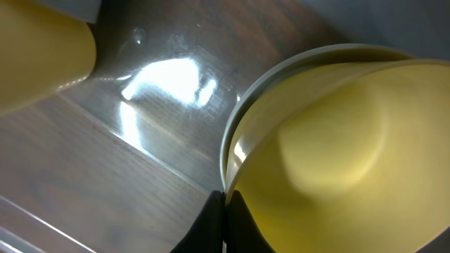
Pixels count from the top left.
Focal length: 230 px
Guess how far the yellow bowl located at (337, 140) is from the lens. Give it in mm. Leave out the unit.
156

Does aligning the hand with the yellow bowl located at (337, 140) involve moving right? Write 1 for yes and 0 for no.
1

what in-plane offset gets the end effector aligned with the yellow cup located at (42, 57) in the wrist cam view
Give it in mm. Leave out the unit. Use signs: + is right and up.
-92, 55

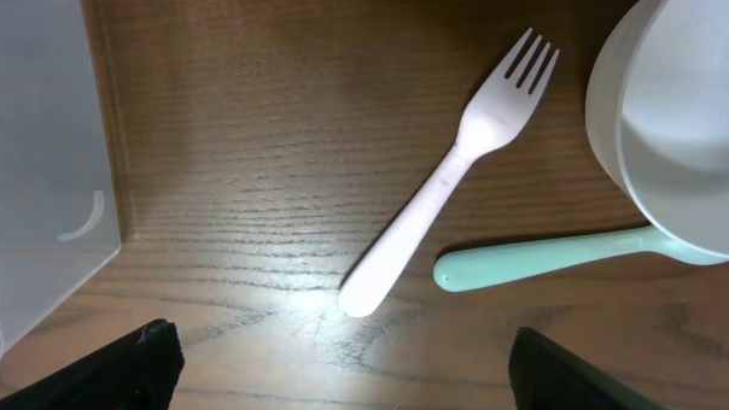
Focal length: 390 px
Guess how far the white bowl located at (670, 118) is from the lens. Give it in mm. Leave out the unit.
172

Does aligning the hand with the white bowl located at (670, 118) involve moving right? Write 1 for yes and 0 for no.
1

